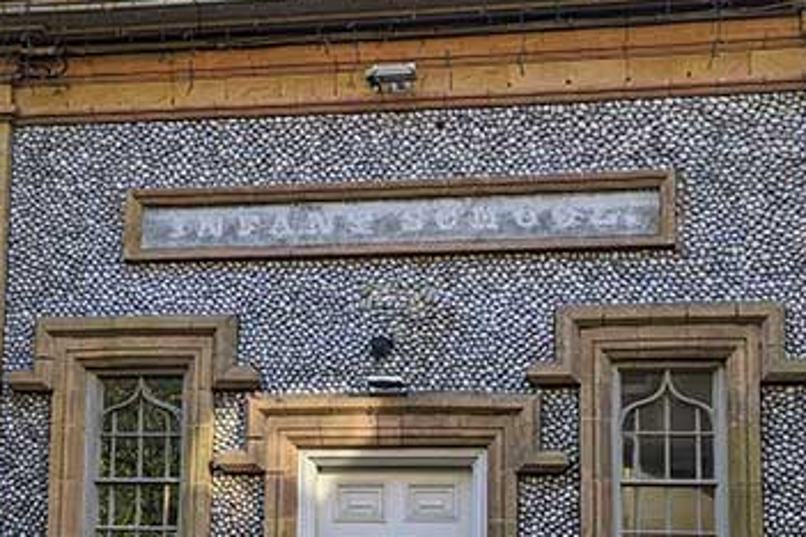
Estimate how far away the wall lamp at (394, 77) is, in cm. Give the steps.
Endpoints: (365, 79), (417, 75)
True size ~ 31.7 cm
Size in the image = sqrt((417 - 365)**2 + (79 - 75)**2) = 52 px
Focal length ~ 1130 px
Depth = focal length * true size / size in the image = 1130 * 31.7 / 52 = 688.9 cm
